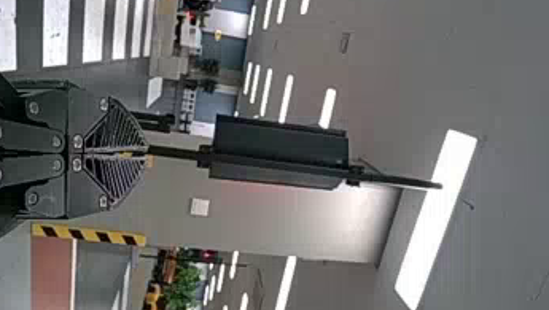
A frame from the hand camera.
<question>Judge whether the point at x=209, y=19 lies more than 20 m away from the camera. Write 1 for yes and 0 for no.</question>
<answer>0</answer>
<question>depth from camera for the point at x=253, y=43
Report lengths in m. Round it.</question>
<answer>about 9.8 m</answer>
<question>Give the depth of the point at x=280, y=45 relative to the camera. Report lengths in m. Round it.</question>
<answer>about 7.7 m</answer>
<question>depth of the point at x=412, y=140
Report lengths in m. Round it.</question>
<answer>about 2.7 m</answer>
<question>For this image, is the camera closer to the point at x=220, y=24 or not, when compared with the point at x=535, y=46? Write 1 for yes and 0 for no.</question>
<answer>0</answer>
<question>how far away is the point at x=282, y=201 from the camera in this shot
Report lengths in m. Round it.</question>
<answer>about 2.5 m</answer>
<question>Can you measure the point at x=280, y=45 to the point at x=220, y=24, in m? Round it.</question>
<answer>about 2.7 m</answer>
